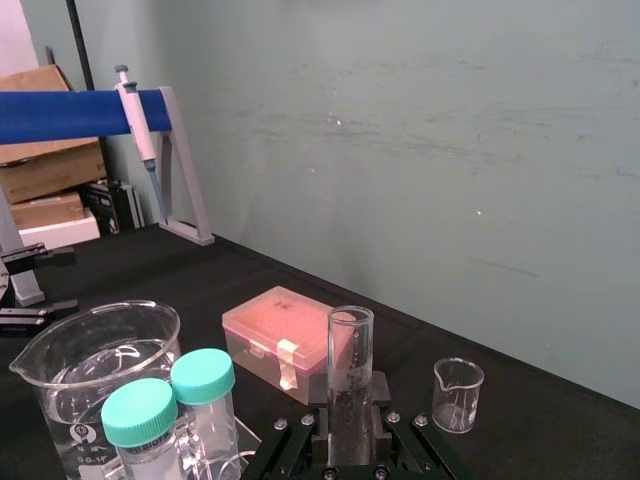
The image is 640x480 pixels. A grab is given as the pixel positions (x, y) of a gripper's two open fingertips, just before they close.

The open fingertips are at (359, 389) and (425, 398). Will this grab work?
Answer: No

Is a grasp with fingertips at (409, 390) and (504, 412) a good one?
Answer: Yes

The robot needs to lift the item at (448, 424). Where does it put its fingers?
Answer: [[419, 391], [493, 409]]

